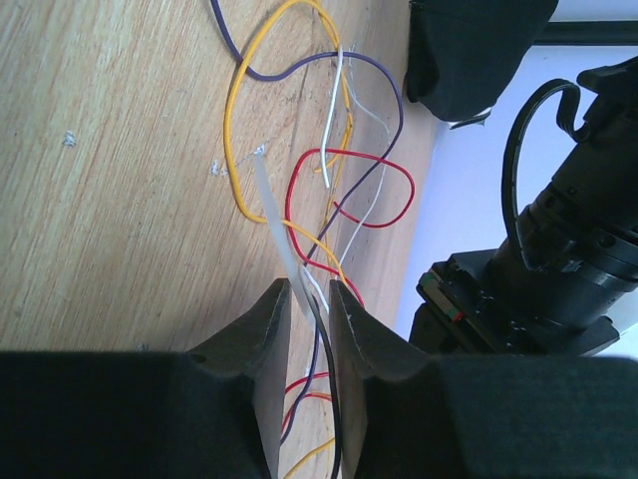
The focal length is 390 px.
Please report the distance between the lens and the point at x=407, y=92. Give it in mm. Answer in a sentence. The point at x=407, y=92 sits 406 mm from the camera.
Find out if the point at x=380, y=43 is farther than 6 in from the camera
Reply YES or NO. YES.
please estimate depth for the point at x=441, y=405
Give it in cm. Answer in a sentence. The z-distance from the camera to the point at x=441, y=405 is 3.1 cm.
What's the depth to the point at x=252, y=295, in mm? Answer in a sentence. The point at x=252, y=295 is at a depth of 170 mm.
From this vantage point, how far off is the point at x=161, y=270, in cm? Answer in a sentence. From the lens, the point at x=161, y=270 is about 11.4 cm away.
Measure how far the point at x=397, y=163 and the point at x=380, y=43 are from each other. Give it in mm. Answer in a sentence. The direct distance between the point at x=397, y=163 and the point at x=380, y=43 works out to 167 mm.
